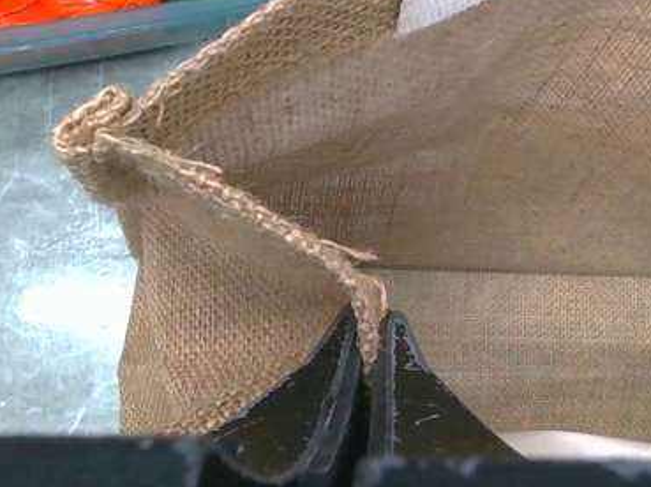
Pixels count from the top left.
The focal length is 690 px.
Input: Give the 3D distance separating the blue tray located at 2,36 and pixel 572,131.
Output: 224 mm
Input: Can you estimate how far pixel 316,403 is from pixel 523,7?
Output: 108 mm
Input: For this image, determine the depth of pixel 247,76.
Output: 135 mm
Input: What depth would a depth sensor at the camera report for the blue tray located at 2,36?
Output: 288 mm
Input: i need the depth for pixel 415,300
Output: 299 mm
Input: From this vantage point, how far off is pixel 523,7?
Output: 155 mm
